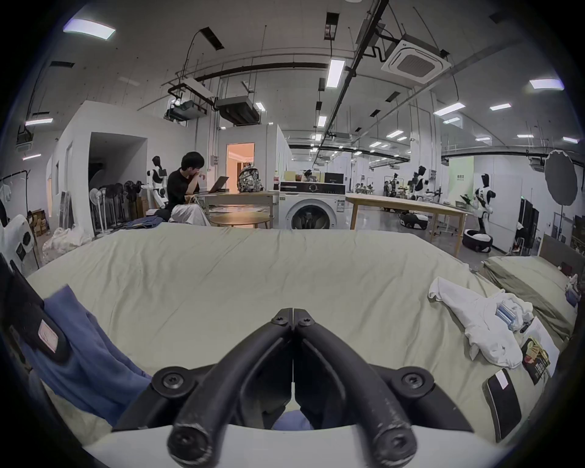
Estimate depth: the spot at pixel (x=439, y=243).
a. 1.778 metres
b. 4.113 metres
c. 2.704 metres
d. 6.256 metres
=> c. 2.704 metres
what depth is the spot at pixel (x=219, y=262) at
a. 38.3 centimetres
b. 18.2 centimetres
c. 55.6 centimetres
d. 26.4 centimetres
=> c. 55.6 centimetres
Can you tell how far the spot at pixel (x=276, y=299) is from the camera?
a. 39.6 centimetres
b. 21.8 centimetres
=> a. 39.6 centimetres
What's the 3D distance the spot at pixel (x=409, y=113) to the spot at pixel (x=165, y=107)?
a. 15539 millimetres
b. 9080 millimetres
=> b. 9080 millimetres
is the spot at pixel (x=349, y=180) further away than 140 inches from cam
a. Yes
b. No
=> a. Yes
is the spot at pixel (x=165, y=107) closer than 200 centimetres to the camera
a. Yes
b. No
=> b. No
